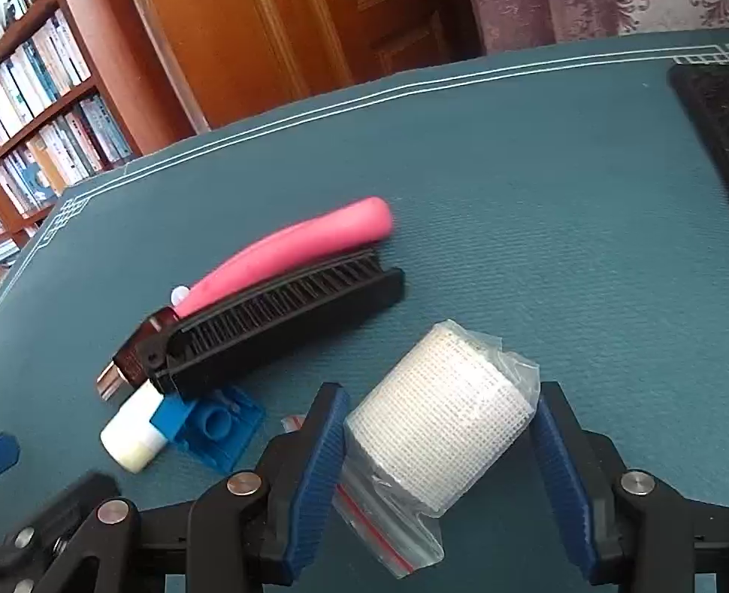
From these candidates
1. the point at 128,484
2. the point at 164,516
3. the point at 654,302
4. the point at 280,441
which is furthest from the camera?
the point at 128,484

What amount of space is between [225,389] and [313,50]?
518 millimetres

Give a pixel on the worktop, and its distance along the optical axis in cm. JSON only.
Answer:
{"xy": [594, 263], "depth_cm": 16.5}

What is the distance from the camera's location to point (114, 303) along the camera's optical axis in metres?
0.28

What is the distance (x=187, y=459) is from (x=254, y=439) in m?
0.03

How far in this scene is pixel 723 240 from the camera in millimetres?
145

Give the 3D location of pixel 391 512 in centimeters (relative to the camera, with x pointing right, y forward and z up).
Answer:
(0.5, 10.7, -5.4)

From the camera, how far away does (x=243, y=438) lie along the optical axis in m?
0.17

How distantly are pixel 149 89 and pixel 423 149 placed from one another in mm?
1047

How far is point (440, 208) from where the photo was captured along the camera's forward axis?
0.22 meters

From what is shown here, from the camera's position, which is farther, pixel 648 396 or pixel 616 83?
pixel 616 83

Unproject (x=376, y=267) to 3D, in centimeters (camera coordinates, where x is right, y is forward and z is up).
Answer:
(0.4, 18.0, 1.1)

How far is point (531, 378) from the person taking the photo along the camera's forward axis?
0.11 meters

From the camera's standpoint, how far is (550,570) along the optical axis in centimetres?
10.3

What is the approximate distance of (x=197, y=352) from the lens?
5.76 inches

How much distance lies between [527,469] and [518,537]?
0.070ft

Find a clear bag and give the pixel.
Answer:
[440,425]

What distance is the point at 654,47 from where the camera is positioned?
0.863ft

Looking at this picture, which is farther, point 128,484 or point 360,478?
point 128,484
